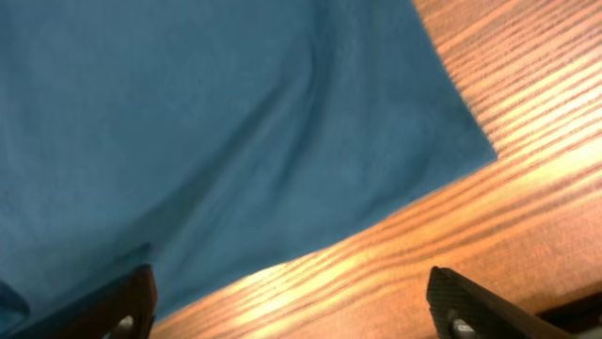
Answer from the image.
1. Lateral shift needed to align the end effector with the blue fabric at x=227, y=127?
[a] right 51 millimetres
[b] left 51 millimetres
b
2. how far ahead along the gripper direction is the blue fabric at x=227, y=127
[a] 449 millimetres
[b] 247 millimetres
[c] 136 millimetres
c
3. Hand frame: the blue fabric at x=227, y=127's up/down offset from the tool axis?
Up 8 millimetres.
